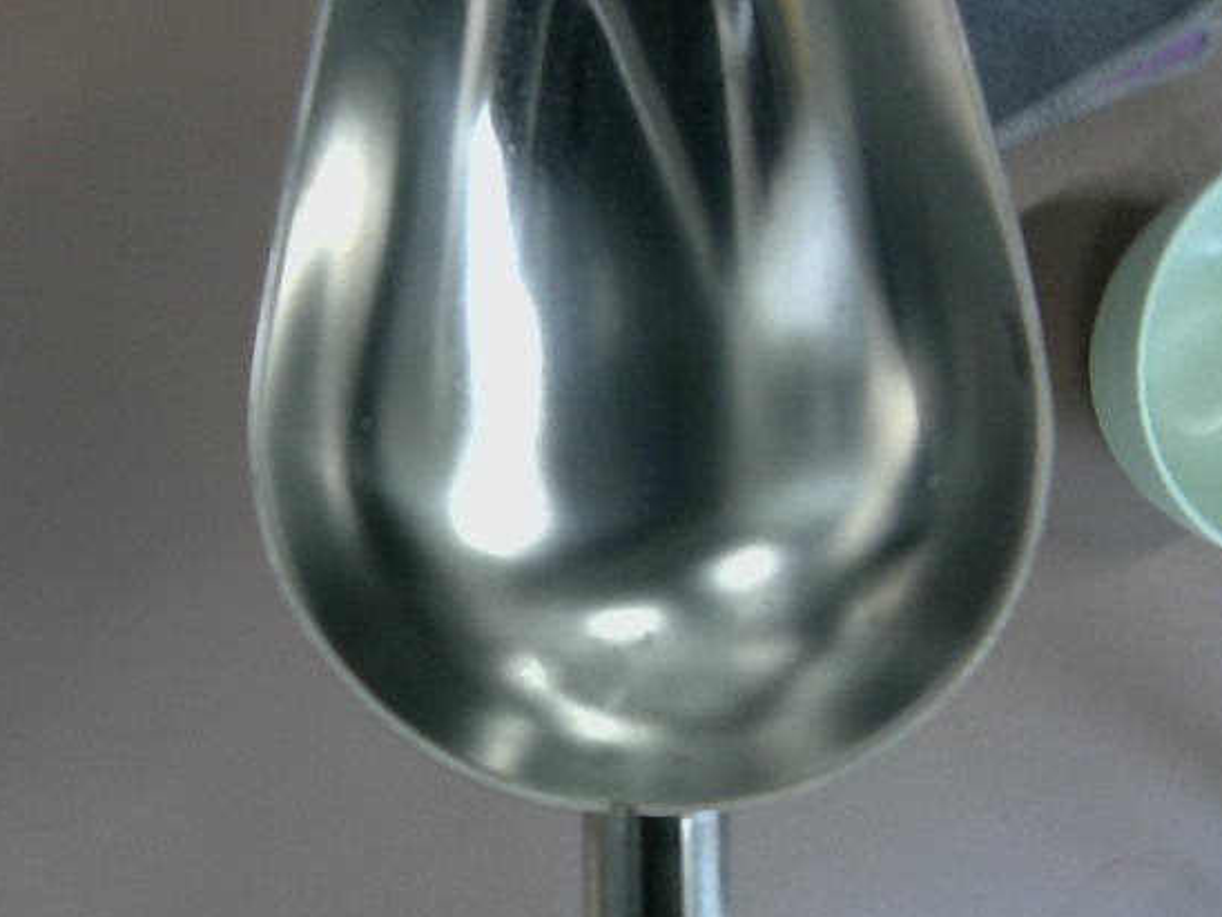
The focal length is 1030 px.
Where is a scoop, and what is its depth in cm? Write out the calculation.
Location: (652, 418)
Edge pixels: (257, 497), (1042, 497)
Size in the image = 1042 - 257 = 785 px
True size ~ 11.0 cm
Distance from the camera = focal length * true size / size in the image = 1030 * 11.0 / 785 = 14.4 cm
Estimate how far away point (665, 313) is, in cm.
14.6
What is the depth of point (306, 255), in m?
0.145
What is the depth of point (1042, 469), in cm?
14.5
